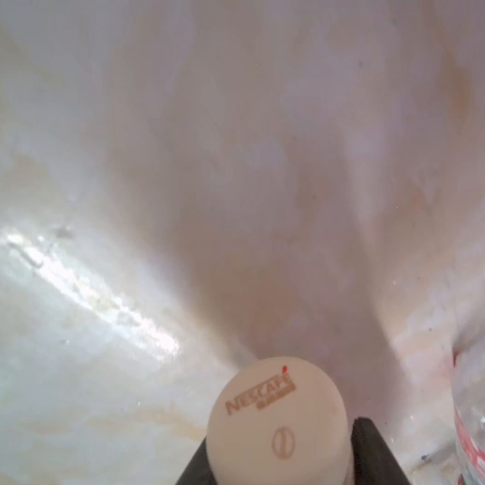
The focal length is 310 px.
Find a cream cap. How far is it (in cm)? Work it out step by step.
Pixel: (279, 441)
Edges: (208, 457), (349, 439)
Span in the image = √((349 - 208)² + (457 - 439)²) = 142 px
True span ≈ 3.1 cm
Depth = focal length · true span / span in the image = 310 · 3.1 / 142 = 6.8 cm
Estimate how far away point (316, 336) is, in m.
0.111
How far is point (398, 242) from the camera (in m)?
0.098
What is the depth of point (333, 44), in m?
0.062
